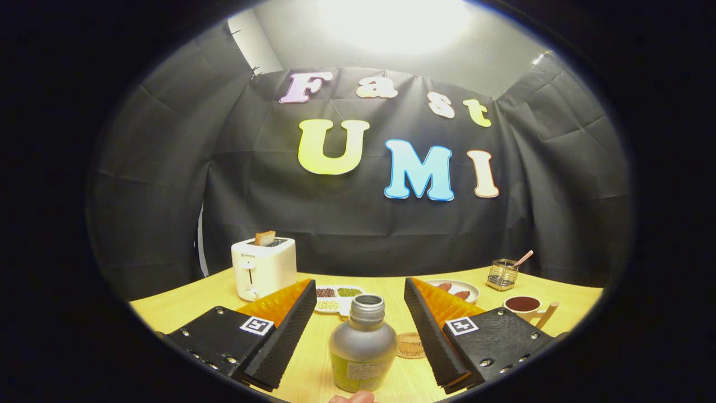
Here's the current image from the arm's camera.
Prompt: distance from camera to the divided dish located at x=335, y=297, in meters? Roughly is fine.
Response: About 0.40 meters.

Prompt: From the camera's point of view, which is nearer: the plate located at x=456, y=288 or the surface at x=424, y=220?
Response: The plate located at x=456, y=288.

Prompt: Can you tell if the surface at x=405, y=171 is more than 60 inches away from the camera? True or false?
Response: False.

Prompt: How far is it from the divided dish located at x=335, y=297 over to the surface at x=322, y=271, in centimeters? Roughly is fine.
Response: About 27 centimeters.

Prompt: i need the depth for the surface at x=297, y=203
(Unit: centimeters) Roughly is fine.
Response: About 67 centimeters.

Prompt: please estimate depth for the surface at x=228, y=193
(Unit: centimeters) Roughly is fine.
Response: About 64 centimeters.

